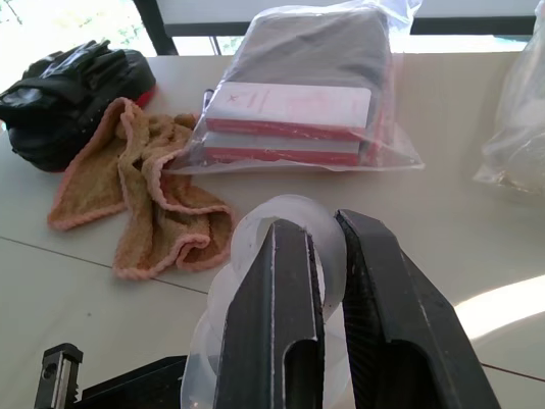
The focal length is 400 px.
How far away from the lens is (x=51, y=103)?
47.2cm

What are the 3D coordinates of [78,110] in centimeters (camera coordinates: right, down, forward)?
(-24.1, -11.7, 48.6)

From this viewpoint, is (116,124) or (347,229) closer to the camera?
(347,229)

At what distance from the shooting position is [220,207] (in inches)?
15.27

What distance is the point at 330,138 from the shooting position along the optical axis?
0.38 meters

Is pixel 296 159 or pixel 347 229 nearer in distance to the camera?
pixel 347 229

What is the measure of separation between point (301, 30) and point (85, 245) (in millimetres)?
352

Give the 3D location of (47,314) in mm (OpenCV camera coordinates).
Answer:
(-208, 102, 361)

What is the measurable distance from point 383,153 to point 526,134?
4.29 inches

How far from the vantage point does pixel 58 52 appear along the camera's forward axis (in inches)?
23.19

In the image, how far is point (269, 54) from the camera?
459 mm

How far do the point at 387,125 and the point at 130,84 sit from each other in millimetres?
354

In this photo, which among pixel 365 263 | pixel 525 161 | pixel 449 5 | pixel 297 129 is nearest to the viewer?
pixel 365 263

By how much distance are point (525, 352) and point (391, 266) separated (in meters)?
0.26

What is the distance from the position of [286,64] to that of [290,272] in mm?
410

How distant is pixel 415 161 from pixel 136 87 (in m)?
0.39

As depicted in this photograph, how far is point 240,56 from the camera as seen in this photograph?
1.556ft

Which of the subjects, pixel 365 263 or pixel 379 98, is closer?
pixel 365 263

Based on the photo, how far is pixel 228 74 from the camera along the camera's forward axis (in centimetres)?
44.5

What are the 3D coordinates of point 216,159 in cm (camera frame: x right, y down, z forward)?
(-5.7, -4.6, 40.7)

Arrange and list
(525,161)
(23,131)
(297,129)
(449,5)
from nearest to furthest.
(525,161) < (297,129) < (23,131) < (449,5)

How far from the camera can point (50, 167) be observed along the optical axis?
50.1 cm

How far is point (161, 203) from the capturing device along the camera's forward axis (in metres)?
0.39
